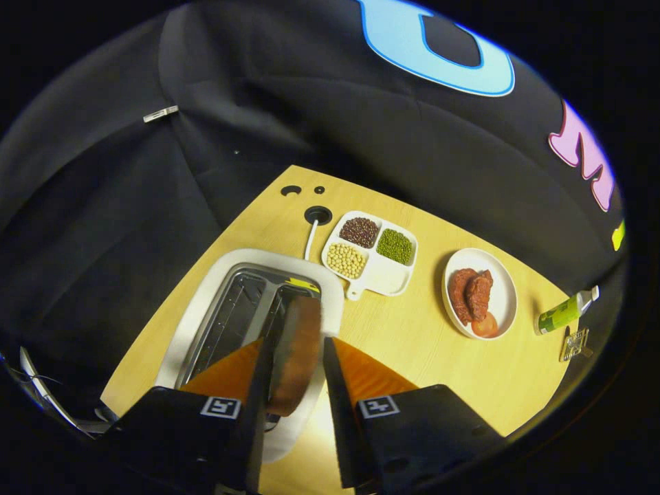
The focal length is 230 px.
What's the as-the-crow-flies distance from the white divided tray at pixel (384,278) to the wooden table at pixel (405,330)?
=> 109 mm
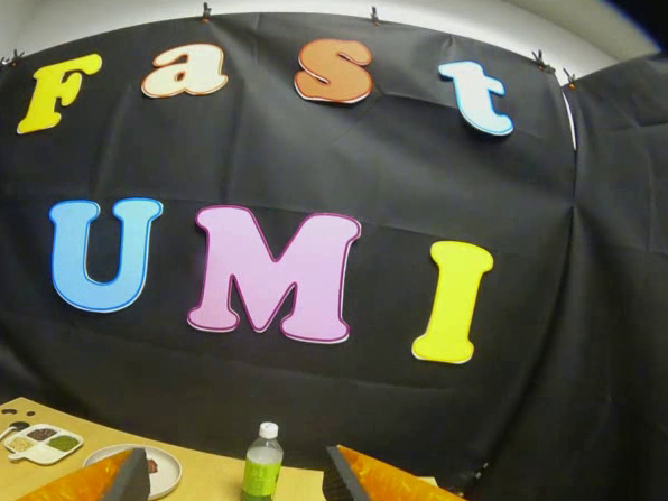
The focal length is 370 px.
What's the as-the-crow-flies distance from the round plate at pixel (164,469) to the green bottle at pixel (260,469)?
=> 264 mm
